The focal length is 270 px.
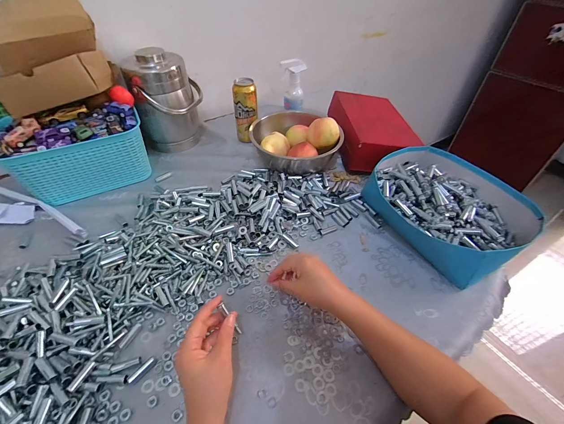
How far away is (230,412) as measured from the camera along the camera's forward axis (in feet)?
1.167

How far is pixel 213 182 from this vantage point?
68.1 centimetres

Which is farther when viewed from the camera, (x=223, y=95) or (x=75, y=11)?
(x=223, y=95)

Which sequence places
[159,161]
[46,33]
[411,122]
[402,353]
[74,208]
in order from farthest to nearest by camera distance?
[411,122]
[159,161]
[74,208]
[46,33]
[402,353]

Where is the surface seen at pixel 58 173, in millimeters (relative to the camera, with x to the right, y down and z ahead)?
(-469, -81, 565)

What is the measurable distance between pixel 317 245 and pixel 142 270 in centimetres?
32.6

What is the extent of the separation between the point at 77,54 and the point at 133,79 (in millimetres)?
119

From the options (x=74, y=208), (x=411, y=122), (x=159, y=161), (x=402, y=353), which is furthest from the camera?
(x=411, y=122)

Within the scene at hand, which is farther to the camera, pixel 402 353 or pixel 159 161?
pixel 159 161

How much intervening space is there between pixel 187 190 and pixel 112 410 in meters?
0.413

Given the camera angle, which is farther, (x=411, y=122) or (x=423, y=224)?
(x=411, y=122)

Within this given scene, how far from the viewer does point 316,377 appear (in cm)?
38.5

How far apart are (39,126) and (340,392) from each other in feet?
2.391

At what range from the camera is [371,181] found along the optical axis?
22.91 inches

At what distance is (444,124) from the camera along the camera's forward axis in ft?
6.617

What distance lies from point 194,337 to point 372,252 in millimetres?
370

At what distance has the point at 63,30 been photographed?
0.509m

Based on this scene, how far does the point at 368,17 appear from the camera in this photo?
1057 millimetres

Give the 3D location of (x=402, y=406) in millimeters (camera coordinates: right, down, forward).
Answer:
(164, 264, 366)

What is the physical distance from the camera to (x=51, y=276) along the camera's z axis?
1.552 feet

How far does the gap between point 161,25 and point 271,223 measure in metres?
0.635

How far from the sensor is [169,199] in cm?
58.8

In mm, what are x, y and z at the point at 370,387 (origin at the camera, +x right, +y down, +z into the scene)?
(124, 246, 378)
